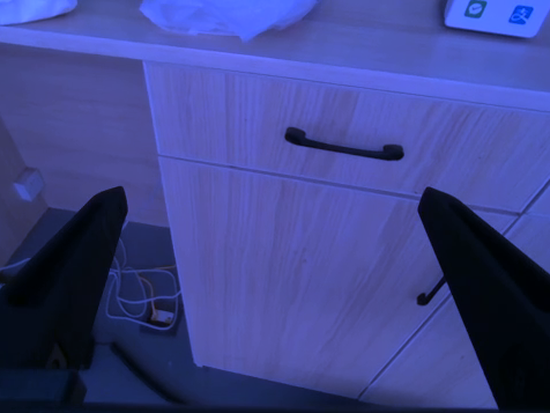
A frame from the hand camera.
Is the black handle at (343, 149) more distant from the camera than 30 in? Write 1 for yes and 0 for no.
0
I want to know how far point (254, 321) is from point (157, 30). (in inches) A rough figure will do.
Taking depth into account, point (254, 321) and point (157, 30) are 22 in apart.
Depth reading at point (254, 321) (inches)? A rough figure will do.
From where the picture was taken, point (254, 321) is about 29 in away.
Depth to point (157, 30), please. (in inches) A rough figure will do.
Seen from the camera, point (157, 30) lies at a depth of 15 in.
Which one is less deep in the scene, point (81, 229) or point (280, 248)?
Between point (280, 248) and point (81, 229), the nearer to the camera turns out to be point (81, 229).
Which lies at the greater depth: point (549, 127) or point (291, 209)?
Comparing point (549, 127) with point (291, 209), the object at greater depth is point (291, 209).
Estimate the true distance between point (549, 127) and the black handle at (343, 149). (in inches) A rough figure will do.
From point (549, 127) to the black handle at (343, 149) it is 7 in.
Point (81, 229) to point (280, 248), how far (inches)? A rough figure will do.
Straight-line distance, point (81, 229) to point (280, 248): 18 in.
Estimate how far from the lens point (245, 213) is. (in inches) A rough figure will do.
The z-distance from the camera to point (245, 213) is 20 in.
